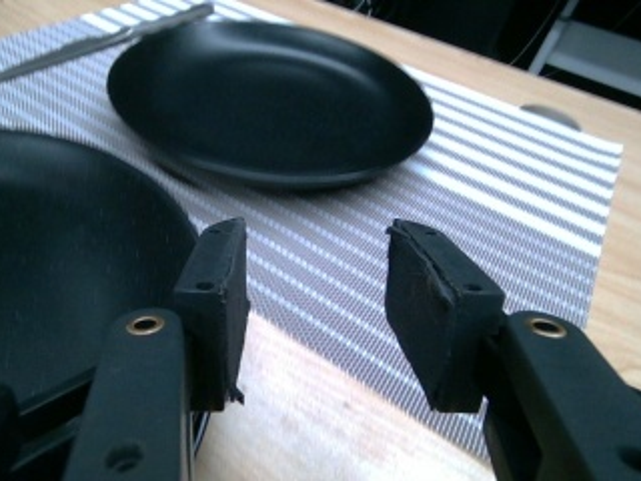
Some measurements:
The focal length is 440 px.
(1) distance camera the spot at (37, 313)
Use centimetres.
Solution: 15.3 centimetres.
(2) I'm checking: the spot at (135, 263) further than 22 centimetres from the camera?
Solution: No.
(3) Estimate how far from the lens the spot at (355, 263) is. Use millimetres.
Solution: 222 millimetres.
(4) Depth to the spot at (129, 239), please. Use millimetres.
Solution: 176 millimetres.
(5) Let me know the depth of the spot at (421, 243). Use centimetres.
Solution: 8.9 centimetres.
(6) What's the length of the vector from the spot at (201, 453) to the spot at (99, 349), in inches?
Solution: 2.0 inches.
